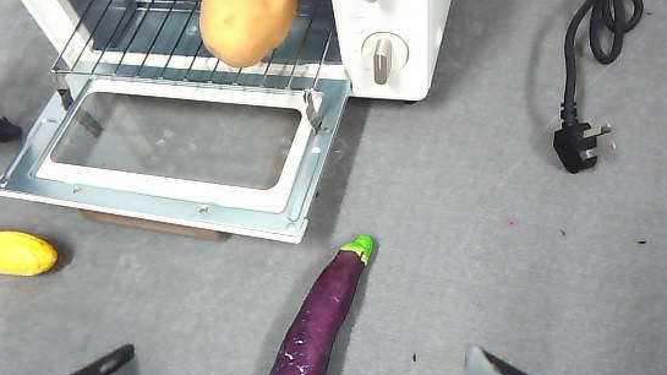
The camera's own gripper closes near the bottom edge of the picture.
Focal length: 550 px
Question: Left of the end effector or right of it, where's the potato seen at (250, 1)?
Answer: left

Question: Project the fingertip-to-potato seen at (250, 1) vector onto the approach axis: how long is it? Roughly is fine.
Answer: around 324 mm

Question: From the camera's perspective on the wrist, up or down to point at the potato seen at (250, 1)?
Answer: up

